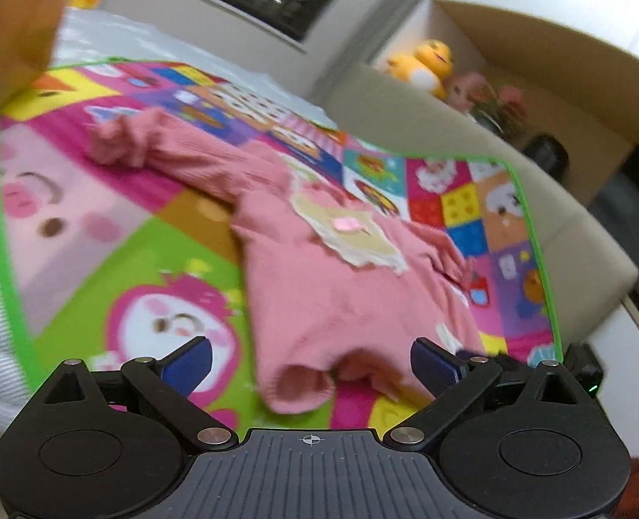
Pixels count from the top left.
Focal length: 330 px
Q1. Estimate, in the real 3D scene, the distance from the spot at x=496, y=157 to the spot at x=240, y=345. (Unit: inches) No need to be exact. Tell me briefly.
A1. That's roughly 30 inches.

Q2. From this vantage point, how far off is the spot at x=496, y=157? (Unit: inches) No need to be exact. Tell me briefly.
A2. 28 inches.

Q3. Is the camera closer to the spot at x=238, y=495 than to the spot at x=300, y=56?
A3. Yes.

